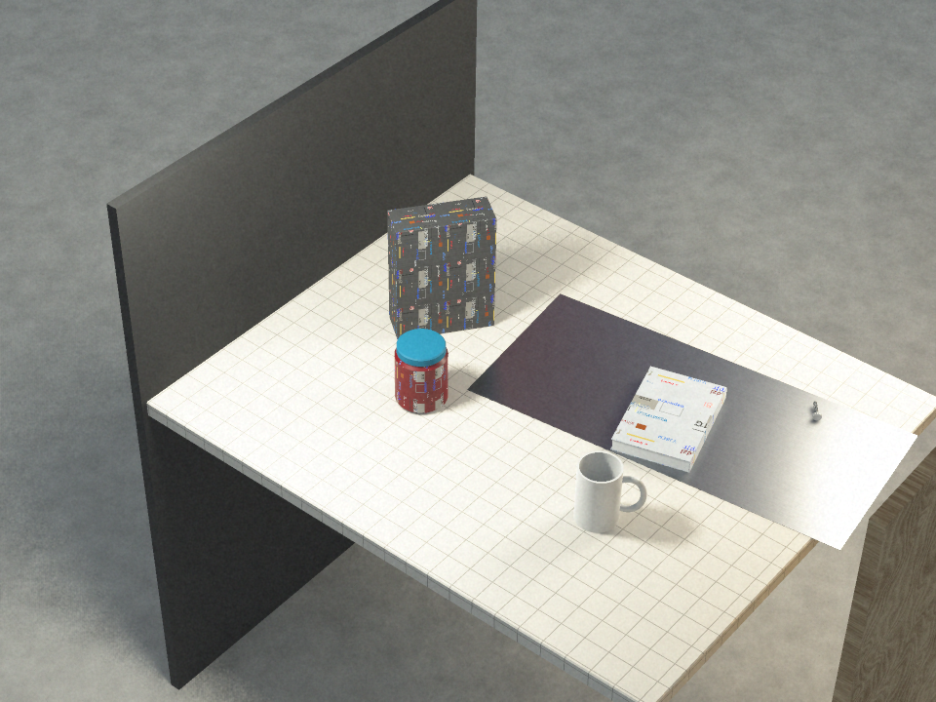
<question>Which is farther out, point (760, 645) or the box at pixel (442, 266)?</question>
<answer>point (760, 645)</answer>
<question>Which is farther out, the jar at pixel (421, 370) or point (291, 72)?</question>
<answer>point (291, 72)</answer>
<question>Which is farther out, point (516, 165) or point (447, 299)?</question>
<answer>point (516, 165)</answer>
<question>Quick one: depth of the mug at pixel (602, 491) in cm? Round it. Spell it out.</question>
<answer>two hundred seventy-six centimetres</answer>
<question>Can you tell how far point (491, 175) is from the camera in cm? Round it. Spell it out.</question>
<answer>four hundred sixty-six centimetres</answer>
